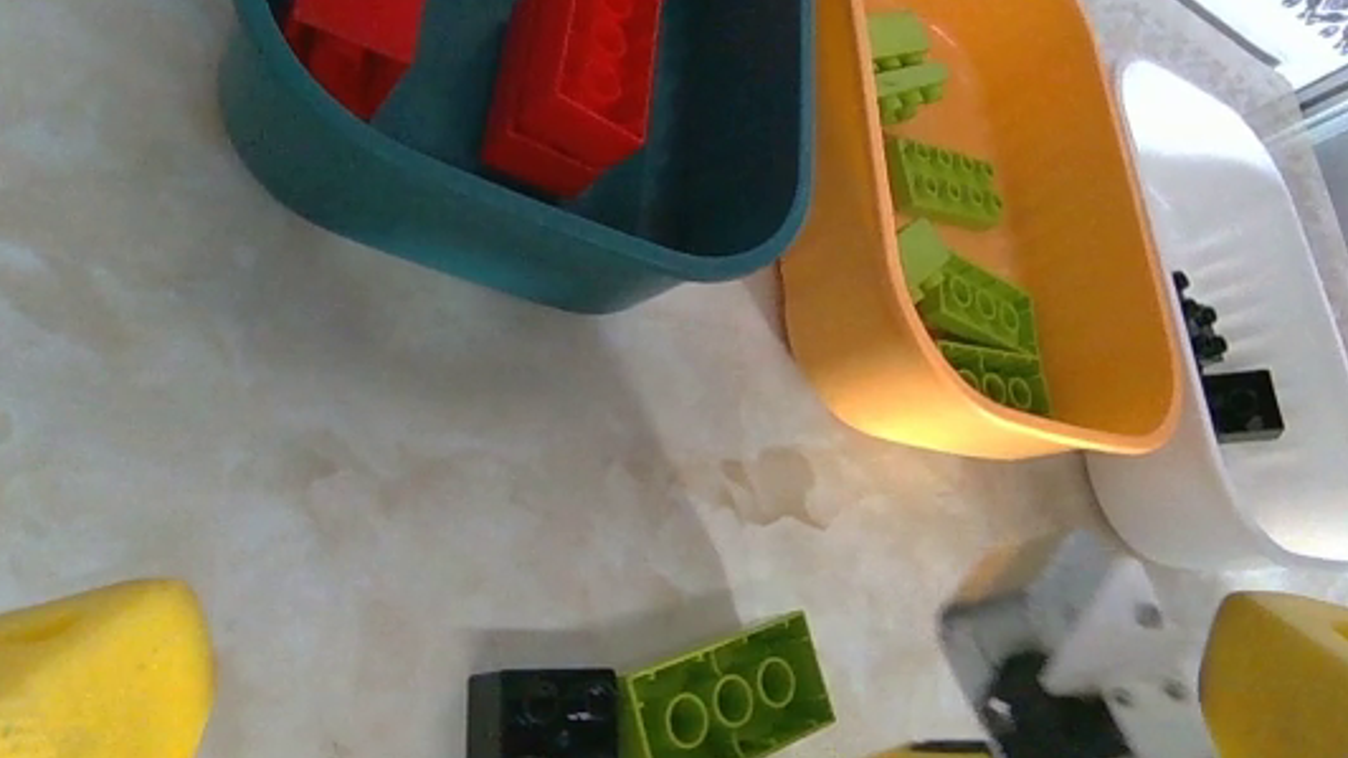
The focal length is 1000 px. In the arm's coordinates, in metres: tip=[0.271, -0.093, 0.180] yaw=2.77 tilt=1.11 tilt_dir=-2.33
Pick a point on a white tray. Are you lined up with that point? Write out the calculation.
White tray: at (1222, 495)
Spot straight below the gripper: (222, 744)
Error right in the image ≈ 0.320 m
Error up in the image ≈ 0.100 m
Image right, in the arm's axes = (cos(yaw), sin(yaw)) = (cos(2.77), sin(2.77)) = (-0.932, 0.363)
Image up, in the arm's axes = (-sin(yaw), cos(yaw)) = (-0.363, -0.932)
Move = error right × image right + error up × image up = 0.320 × (-0.932, 0.363) + 0.100 × (-0.363, -0.932) = (-0.335, 0.023) m
Goal = tip + move = (0.271, -0.093) + (-0.335, 0.023) = (-0.064, -0.070) m
Length of the move = √((-0.335)² + 0.023²) = 0.336 m
Lined up (within 0.02 m)? 0.336 ≥ 0.02, so no
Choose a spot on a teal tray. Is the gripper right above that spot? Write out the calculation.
Teal tray: at (409, 201)
Spot straight below the gripper: (222, 744)
Error right in the image ≈ 0.003 m
Error up in the image ≈ 0.114 m
Image right, in the arm's axes = (cos(yaw), sin(yaw)) = (cos(2.77), sin(2.77)) = (-0.932, 0.363)
Image up, in the arm's axes = (-sin(yaw), cos(yaw)) = (-0.363, -0.932)
Move = error right × image right + error up × image up = 0.003 × (-0.932, 0.363) + 0.114 × (-0.363, -0.932) = (-0.044, -0.105) m
Goal = tip + move = (0.271, -0.093) + (-0.044, -0.105) = (0.227, -0.198) m
Length of the move = √((-0.044)² + (-0.105)²) = 0.114 m
Lined up (within 0.02 m)? 0.114 ≥ 0.02, so no
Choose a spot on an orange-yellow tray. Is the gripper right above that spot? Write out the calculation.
Orange-yellow tray: at (918, 384)
Spot straight below the gripper: (222, 744)
Error right in the image ≈ 0.165 m
Error up in the image ≈ 0.108 m
Image right, in the arm's axes = (cos(yaw), sin(yaw)) = (cos(2.77), sin(2.77)) = (-0.932, 0.363)
Image up, in the arm's axes = (-sin(yaw), cos(yaw)) = (-0.363, -0.932)
Move = error right × image right + error up × image up = 0.165 × (-0.932, 0.363) + 0.108 × (-0.363, -0.932) = (-0.193, -0.041) m
Goal = tip + move = (0.271, -0.093) + (-0.193, -0.041) = (0.078, -0.134) m
Length of the move = √((-0.193)² + (-0.041)²) = 0.197 m
Lined up (within 0.02 m)? 0.197 ≥ 0.02, so no
